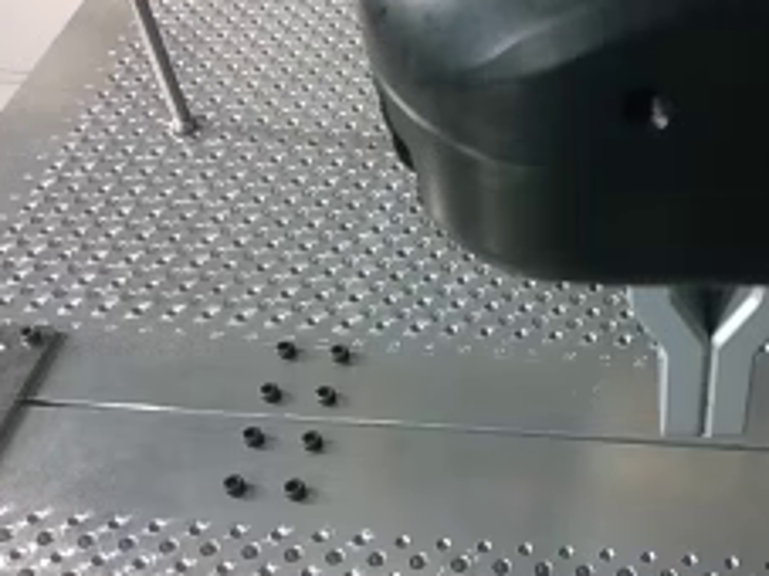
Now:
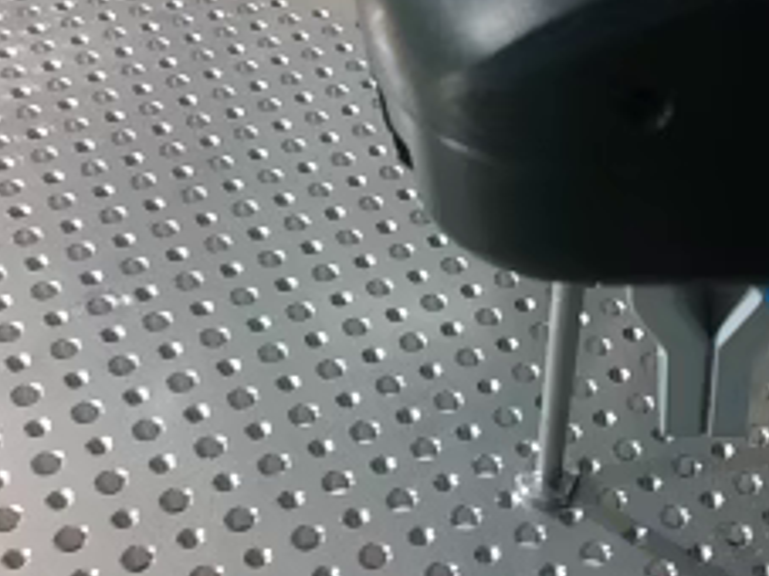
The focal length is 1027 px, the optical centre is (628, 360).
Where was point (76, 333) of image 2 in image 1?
out of view
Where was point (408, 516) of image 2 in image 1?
out of view
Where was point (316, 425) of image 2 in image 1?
out of view
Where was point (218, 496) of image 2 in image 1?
out of view
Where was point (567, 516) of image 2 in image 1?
out of view
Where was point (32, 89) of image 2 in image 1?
out of view
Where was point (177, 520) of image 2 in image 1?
out of view
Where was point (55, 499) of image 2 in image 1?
out of view
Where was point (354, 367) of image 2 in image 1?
out of view
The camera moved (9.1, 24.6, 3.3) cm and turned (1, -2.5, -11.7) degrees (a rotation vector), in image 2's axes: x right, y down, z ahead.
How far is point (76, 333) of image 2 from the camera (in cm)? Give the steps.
In image 1: out of view, so can't triangulate
Depth by eye ~ 33.3 cm
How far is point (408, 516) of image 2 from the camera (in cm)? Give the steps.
In image 1: out of view, so can't triangulate
Depth by eye ~ 30.4 cm
